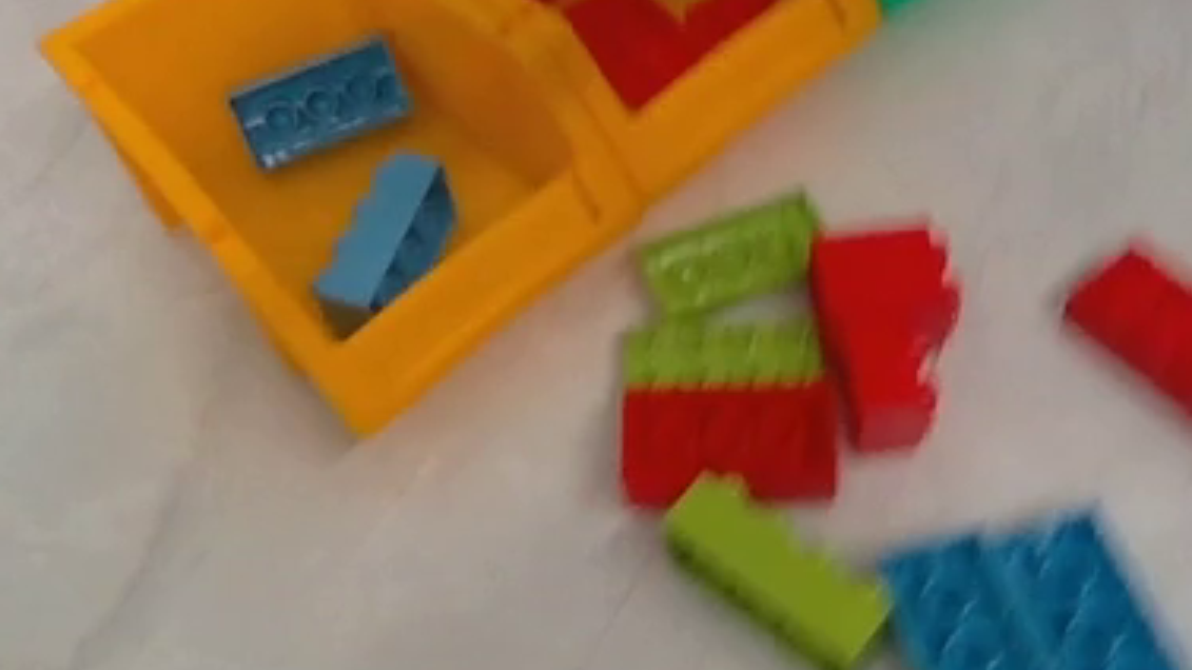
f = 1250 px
State which way the green brick located at (829, 611) must move sideways for it to be horizontally centred in the photo.
A) left B) right
Answer: A
Is the green brick located at (829, 611) narrow enough for a 60 millimetres grip?
A) Yes B) No
Answer: A
